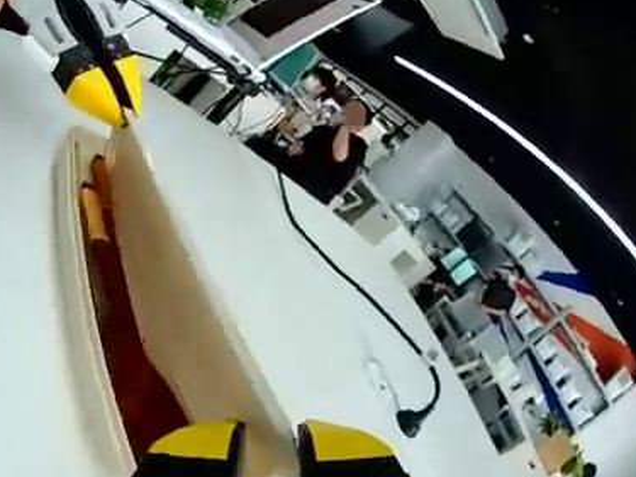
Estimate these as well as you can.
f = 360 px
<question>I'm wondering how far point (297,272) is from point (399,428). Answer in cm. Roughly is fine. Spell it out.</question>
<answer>twenty-two centimetres</answer>
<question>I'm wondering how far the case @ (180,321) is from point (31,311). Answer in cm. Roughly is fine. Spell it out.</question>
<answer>seven centimetres</answer>
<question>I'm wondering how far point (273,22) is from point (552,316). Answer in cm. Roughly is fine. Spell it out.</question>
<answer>four hundred seventy-three centimetres</answer>
